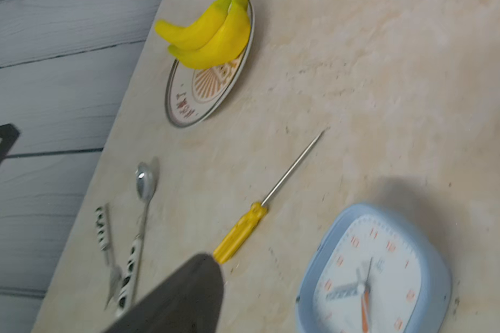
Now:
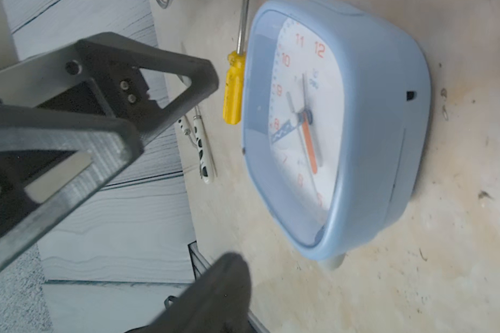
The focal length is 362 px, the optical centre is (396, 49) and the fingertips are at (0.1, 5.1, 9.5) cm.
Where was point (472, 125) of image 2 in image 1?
[471, 328]
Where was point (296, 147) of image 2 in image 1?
[350, 310]
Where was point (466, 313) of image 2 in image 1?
out of view
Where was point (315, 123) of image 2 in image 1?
[372, 295]
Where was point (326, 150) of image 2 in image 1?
[376, 317]
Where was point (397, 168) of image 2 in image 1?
out of view
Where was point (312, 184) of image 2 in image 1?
out of view
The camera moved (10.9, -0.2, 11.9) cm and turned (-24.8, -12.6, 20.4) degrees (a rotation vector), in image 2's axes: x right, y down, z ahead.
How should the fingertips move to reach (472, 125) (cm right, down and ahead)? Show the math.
Same point in image 1: (471, 328)
Lens distortion: small
Corrected for the turn = (471, 328) rotated by (24.8, 12.6, -20.4) degrees = (596, 97)
Parallax in x = 596 − 472 = 124 px
Pixels from centre = 596 − 396 = 200 px
Depth = (focal length × move right − pixels from centre × move ahead) ÷ parallax = (362 × 10.9 − 200 × 11.9) ÷ 124 = (3945.8 − 2380) ÷ 124 = 1565.8 ÷ 124 = 12.6 cm
Right of the camera ≈ 2.7 cm
Down from the camera ≈ 2.5 cm
Offset = (right, down, depth) − fingertips = (2.7, 2.5, 12.6) − (0.1, 5.1, 9.5) = (2.6, -2.6, 3.1) cm
If I closed now, would that point be between the fingertips? no
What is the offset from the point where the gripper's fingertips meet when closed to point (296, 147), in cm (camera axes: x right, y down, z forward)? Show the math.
Same point in image 1: (350, 310)
Lens distortion: small
Corrected for the turn = (350, 310) rotated by (24.8, 12.6, -20.4) degrees = (485, 111)
Parallax in x = 485 − 296 = 189 px
Pixels from centre = 485 − 396 = 89 px
Depth = (focal length × move right − pixels from centre × move ahead) ÷ parallax = (362 × 10.9 − 89 × 11.9) ÷ 189 = (3945.8 − 1059.1) ÷ 189 = 2886.7 ÷ 189 = 15.3 cm
Right of the camera ≈ -4.2 cm
Down from the camera ≈ 3.9 cm
Offset = (right, down, depth) − fingertips = (-4.2, 3.9, 15.3) − (0.1, 5.1, 9.5) = (-4.3, -1.2, 5.8) cm
If I closed now, would that point be between the fingertips? no
